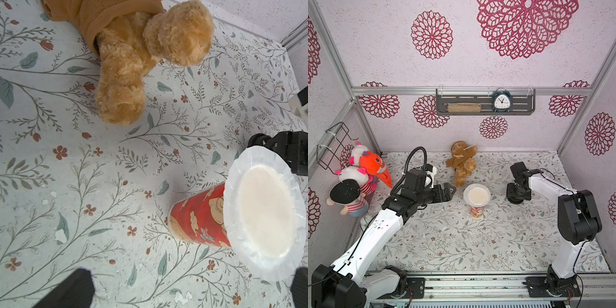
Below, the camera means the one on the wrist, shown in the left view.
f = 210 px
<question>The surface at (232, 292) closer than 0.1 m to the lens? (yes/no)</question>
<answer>No</answer>
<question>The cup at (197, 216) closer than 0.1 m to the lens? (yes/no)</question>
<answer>No</answer>
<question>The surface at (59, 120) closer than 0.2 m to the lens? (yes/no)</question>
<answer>No</answer>
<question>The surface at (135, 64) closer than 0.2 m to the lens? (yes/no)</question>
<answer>No</answer>
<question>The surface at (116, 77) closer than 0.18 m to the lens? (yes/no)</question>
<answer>No</answer>
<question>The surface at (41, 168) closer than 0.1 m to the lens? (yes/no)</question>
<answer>No</answer>
